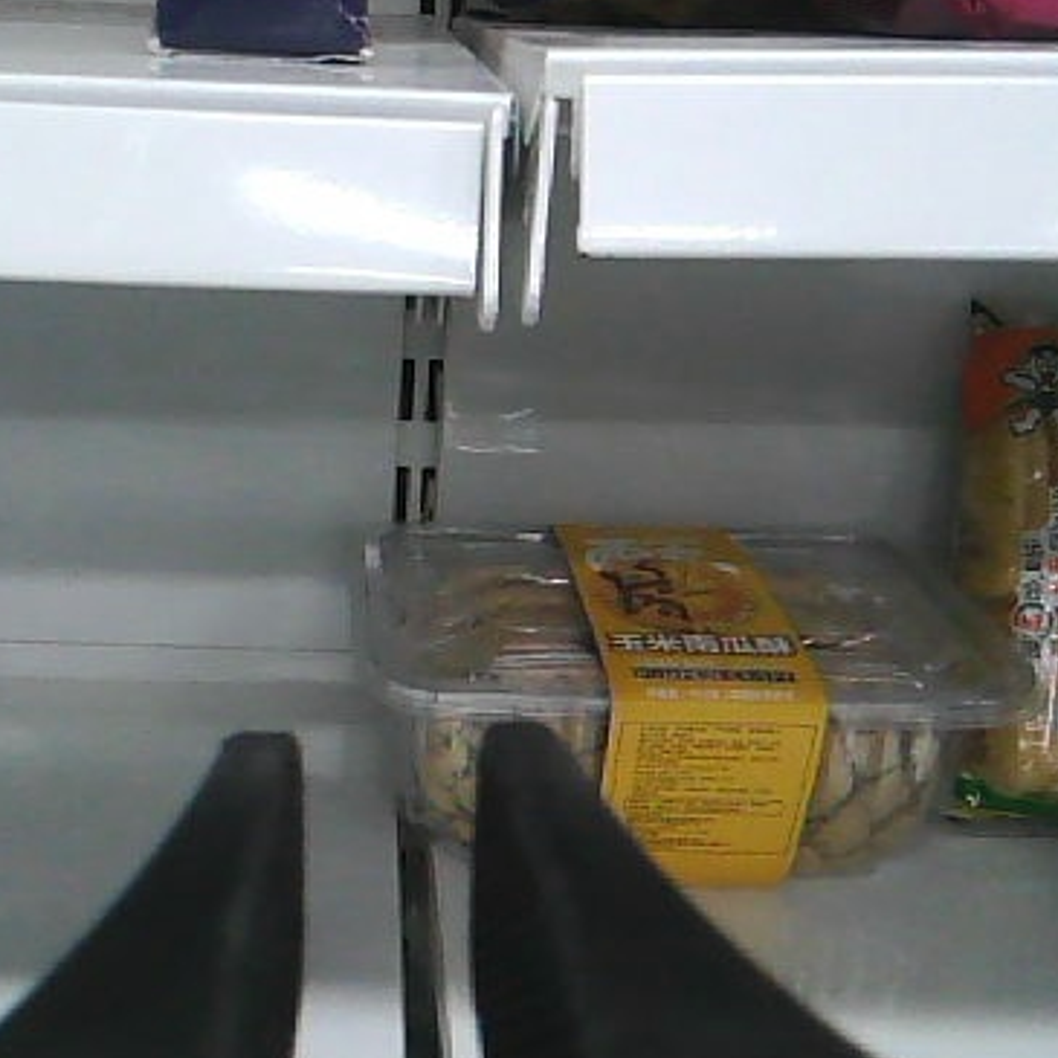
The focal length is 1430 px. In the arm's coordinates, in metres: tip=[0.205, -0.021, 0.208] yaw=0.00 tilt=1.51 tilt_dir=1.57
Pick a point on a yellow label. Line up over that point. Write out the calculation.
Yellow label: at (688, 700)
Going straight down, the gripper lands: below the picture
Offset right in the picture ≈ 0.114 m
Offset up in the picture ≈ 0.307 m
Picture right, in the arm's axes = (cos(yaw), sin(yaw)) = (cos(0.00), sin(0.00)) = (1.000, 0.000)
Picture up, in the arm's axes = (-sin(yaw), cos(yaw)) = (0.000, 1.000)
Move = offset right * picture right + offset up * picture up = 0.114 * (1.000, 0.000) + 0.307 * (0.000, 1.000) = (0.114, 0.307) m
Goal = tip + move = (0.205, -0.021) + (0.114, 0.307) = (0.319, 0.286) m
Length of the move = sqrt(0.114^2 + 0.307^2) = 0.327 m
Lined up before the move (within 0.02 m)? 0.327 >= 0.02, so no
